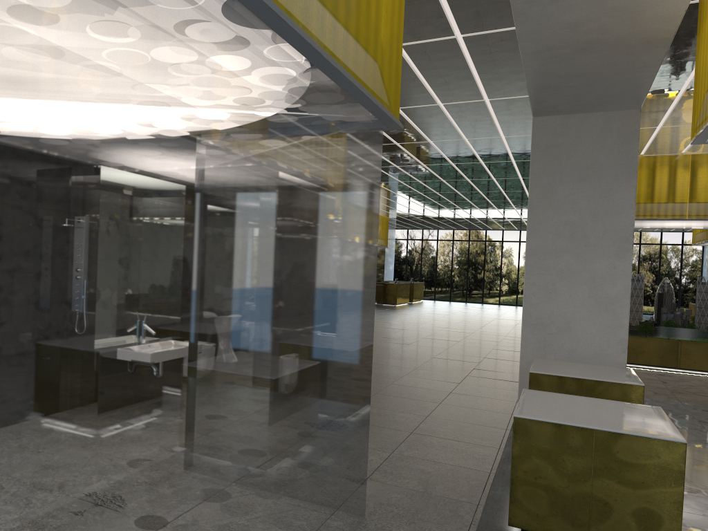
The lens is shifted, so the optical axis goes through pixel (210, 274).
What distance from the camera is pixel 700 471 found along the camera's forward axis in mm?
7745

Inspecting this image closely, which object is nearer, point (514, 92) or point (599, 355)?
point (599, 355)

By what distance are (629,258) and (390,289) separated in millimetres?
30480

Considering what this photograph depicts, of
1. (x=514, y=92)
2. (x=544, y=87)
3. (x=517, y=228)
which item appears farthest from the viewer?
(x=517, y=228)

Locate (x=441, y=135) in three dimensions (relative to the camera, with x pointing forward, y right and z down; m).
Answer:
(14.88, 5.83, -3.51)

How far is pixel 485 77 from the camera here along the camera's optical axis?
34.0ft

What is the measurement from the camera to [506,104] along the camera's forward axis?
39.2 ft

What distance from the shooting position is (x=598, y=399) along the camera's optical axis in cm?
640

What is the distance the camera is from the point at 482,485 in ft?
22.5

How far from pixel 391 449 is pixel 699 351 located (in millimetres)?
13341

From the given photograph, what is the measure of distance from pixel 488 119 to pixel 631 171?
12.2 ft

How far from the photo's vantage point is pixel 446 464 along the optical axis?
755cm

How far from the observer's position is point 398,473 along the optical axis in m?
7.16

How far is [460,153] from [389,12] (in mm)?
13000

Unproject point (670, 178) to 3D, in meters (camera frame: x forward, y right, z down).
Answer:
(16.03, 12.50, -2.62)

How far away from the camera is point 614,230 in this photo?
10.2 m

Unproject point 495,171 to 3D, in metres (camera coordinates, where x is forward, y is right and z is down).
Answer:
(19.89, 9.61, -3.46)

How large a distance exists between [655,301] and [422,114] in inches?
519

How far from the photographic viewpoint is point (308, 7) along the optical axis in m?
3.73

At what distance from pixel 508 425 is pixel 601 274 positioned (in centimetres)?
319

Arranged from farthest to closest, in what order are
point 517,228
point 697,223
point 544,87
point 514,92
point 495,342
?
point 517,228 → point 495,342 → point 697,223 → point 514,92 → point 544,87

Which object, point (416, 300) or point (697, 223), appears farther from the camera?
point (416, 300)

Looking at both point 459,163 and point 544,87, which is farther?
point 459,163
